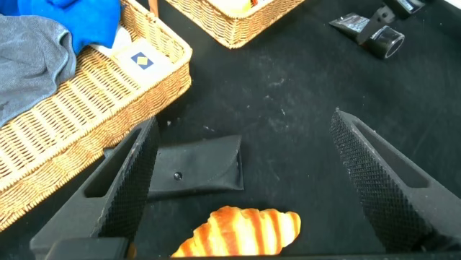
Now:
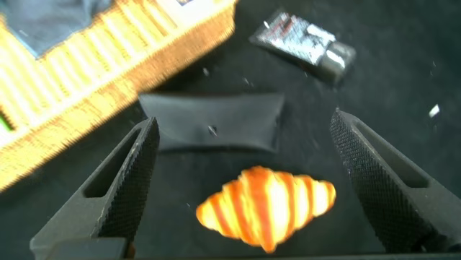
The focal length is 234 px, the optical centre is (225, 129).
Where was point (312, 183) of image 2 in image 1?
[278, 215]
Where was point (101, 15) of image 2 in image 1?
[68, 83]
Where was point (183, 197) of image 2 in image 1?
[154, 248]
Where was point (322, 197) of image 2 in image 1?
[288, 228]
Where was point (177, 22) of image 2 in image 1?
[139, 82]
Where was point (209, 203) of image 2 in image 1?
[180, 249]
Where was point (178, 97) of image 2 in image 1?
hidden
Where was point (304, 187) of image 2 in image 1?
[270, 220]
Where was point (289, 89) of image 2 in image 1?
[246, 130]
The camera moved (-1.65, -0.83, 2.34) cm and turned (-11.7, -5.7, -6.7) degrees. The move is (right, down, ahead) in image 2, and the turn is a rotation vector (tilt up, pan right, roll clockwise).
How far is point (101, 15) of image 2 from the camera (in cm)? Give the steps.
Match in image 1: (68, 83)
Lens distortion: small
Without the rotation = (68, 83) rotated by (11.7, 5.7, 6.7) degrees = (99, 18)
Disparity in y = 18 - 15 = 3 px, too small to triangulate
Depth ≈ 31.8 cm
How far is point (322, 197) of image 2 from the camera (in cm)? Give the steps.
Match in image 1: (288, 228)
Lens distortion: small
Without the rotation = (288, 228) rotated by (11.7, 5.7, 6.7) degrees = (300, 185)
Disparity in x = 300 - 322 = -22 px
Pixels from centre = 300 - 225 = 75 px
Depth = (focal length * move right - pixels from centre * move ahead) / disparity = (234 * (-1.65) - 75 * 2.34) / (-22) = (-386.1 - 175.5) / (-22) = -561.6 / (-22) = 25.5 cm
